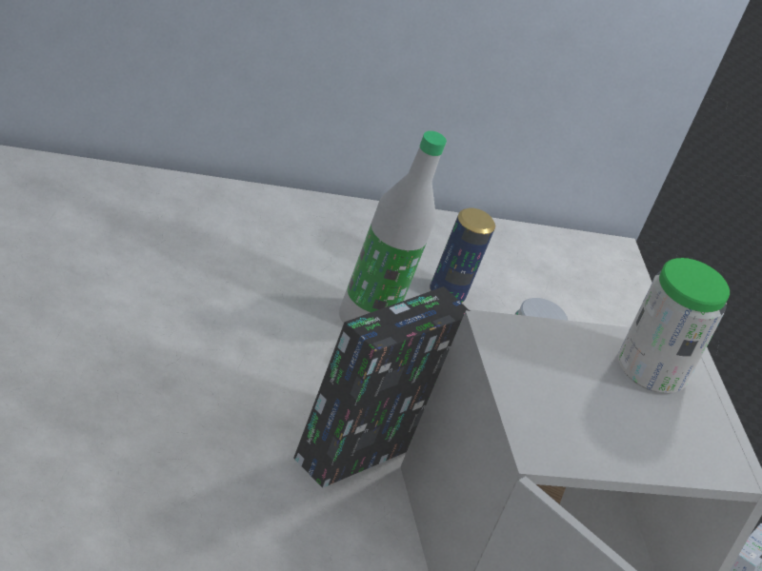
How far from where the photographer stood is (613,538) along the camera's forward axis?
2.539m

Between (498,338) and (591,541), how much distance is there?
0.314 meters

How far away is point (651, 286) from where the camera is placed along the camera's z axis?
2.340m

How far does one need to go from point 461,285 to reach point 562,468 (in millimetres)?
620

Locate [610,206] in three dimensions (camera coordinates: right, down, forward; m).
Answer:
(0.340, -0.116, 3.069)

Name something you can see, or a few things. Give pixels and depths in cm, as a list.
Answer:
- box (378, 385): 240.2 cm
- can (464, 252): 277.5 cm

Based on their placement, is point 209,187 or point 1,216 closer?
point 1,216

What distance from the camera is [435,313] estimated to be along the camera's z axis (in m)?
2.431

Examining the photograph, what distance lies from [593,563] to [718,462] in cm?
24.2

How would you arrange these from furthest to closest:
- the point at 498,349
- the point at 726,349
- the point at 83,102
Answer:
1. the point at 726,349
2. the point at 83,102
3. the point at 498,349

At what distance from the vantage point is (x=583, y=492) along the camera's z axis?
8.494 ft

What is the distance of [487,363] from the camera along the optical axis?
91.76 inches

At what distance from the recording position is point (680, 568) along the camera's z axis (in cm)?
245.6

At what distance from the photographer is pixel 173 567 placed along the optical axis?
7.556 feet

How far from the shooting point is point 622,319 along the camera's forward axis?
9.605 feet

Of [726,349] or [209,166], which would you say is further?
[726,349]

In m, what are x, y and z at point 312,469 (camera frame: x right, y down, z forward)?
(-0.081, 0.221, 2.477)

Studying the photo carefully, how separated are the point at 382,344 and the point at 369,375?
4.1 cm
